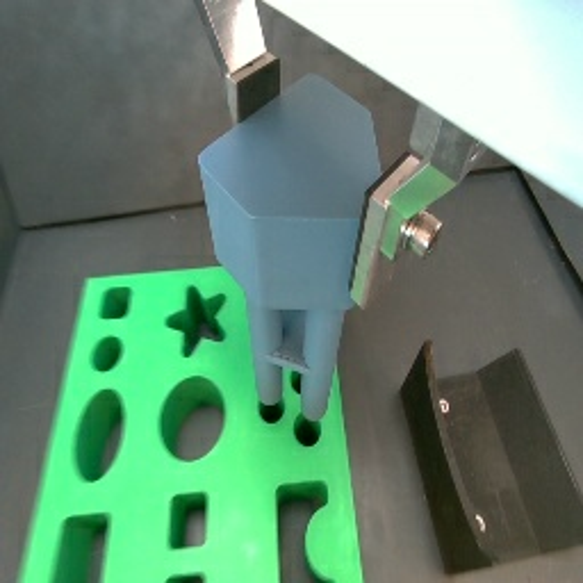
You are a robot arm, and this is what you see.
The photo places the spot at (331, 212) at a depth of 0.127m.
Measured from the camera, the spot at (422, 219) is 0.107m away.
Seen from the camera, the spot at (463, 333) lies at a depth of 0.371m.
